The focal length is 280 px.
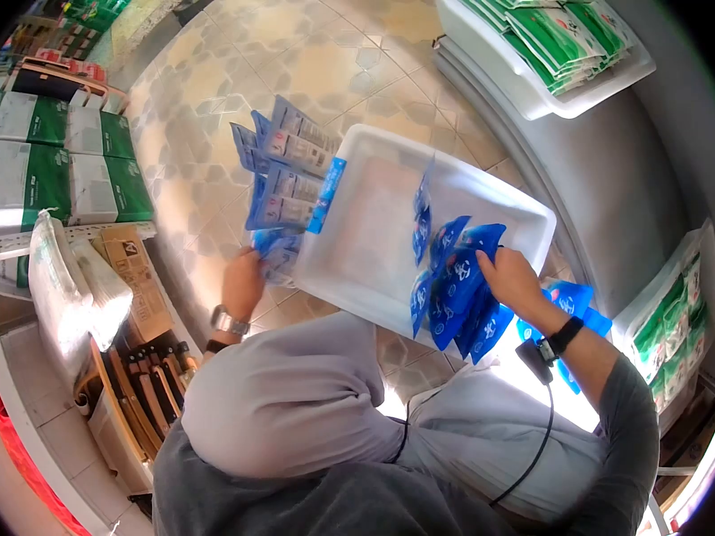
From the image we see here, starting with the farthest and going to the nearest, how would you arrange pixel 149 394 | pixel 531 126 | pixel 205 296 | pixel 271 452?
pixel 205 296 → pixel 149 394 → pixel 531 126 → pixel 271 452

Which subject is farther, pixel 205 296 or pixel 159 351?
pixel 205 296

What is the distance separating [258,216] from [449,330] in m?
0.378

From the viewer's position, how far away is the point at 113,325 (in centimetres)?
38.6

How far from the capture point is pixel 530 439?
0.839 feet

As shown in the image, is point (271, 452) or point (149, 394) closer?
point (271, 452)

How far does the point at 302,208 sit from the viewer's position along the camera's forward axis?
528mm

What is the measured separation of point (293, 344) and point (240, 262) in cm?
18.3

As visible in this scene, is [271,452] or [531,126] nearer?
[271,452]

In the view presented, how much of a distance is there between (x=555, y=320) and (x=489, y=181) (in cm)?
27.3

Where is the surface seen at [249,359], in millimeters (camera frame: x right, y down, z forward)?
(-95, 81, 221)

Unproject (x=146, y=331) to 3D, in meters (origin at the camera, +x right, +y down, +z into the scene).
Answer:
(-0.495, 0.147, 0.495)

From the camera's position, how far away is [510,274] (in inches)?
13.21

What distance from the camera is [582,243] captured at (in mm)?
385

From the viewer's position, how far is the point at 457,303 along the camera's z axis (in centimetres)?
42.3

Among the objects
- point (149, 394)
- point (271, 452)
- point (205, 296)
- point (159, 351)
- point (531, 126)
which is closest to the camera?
point (271, 452)

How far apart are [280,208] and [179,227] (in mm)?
444

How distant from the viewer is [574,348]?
0.252 meters

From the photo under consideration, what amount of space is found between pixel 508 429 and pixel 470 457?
72mm

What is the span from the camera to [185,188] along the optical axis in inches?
26.57

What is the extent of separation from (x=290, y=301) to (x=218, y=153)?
45.3cm

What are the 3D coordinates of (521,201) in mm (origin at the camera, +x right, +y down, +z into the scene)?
(313, -128, 447)

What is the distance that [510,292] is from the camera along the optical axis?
1.087 feet
